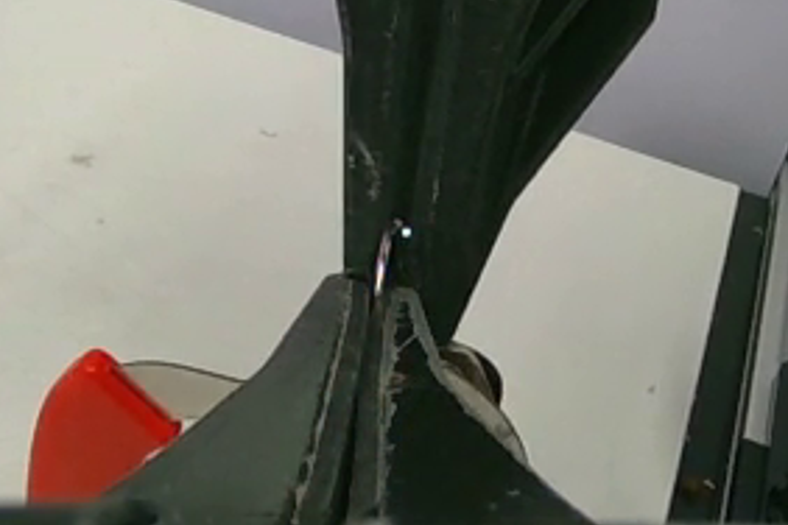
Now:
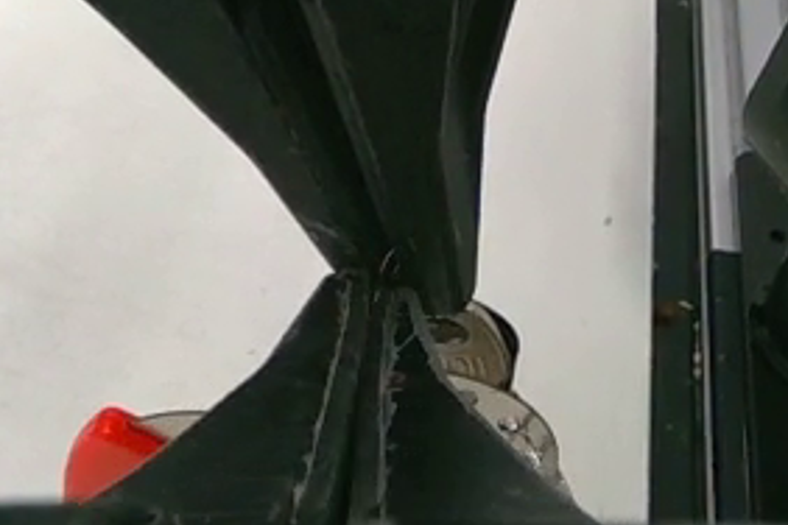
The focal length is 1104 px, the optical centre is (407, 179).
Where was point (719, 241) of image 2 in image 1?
[751, 433]
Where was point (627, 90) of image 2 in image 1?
[691, 286]
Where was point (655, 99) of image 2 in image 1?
[716, 299]
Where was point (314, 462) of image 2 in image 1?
on the gripper
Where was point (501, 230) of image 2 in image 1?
[552, 373]
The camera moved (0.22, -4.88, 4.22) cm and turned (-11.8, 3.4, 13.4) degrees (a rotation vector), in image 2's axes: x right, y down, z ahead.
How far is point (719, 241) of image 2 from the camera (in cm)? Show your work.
Match in image 1: (751, 433)
Lens distortion: small
Corrected for the turn = (751, 433) rotated by (11.8, -3.4, -13.4) degrees = (697, 126)
Shift in y = 126 - 241 = -115 px
Pixels from centre = 126 - 179 = -53 px
Depth = (focal length × move down - pixels from centre × move ahead) / shift = (1104 × (-4.88) - (-53) × 4.22) / (-115) = (-5387.52 - (-223.66)) / (-115) = -5163.86 / (-115) = 44.9 cm
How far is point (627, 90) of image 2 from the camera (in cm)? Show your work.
Match in image 1: (691, 286)
Lens distortion: small
Corrected for the turn = (691, 286) rotated by (11.8, -3.4, -13.4) degrees = (615, -1)
Shift in y = -1 - 90 = -91 px
Pixels from centre = -1 - 179 = -180 px
Depth = (focal length × move down - pixels from centre × move ahead) / shift = (1104 × (-4.88) - (-180) × 4.22) / (-91) = (-5387.52 - (-759.6)) / (-91) = -4627.92 / (-91) = 50.9 cm
